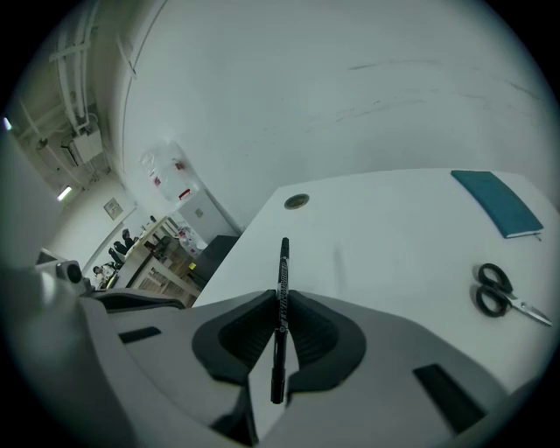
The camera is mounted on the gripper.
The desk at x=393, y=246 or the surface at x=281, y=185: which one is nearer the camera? The desk at x=393, y=246.
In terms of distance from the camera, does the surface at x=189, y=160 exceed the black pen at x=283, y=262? Yes.
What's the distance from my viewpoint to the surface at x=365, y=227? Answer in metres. Around 0.195 m.
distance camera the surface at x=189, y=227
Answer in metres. Around 0.924 m.
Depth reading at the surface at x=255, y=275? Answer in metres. Around 0.216 m.
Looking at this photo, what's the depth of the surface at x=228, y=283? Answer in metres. Around 0.223 m.
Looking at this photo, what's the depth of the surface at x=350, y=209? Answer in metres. Around 0.240 m.
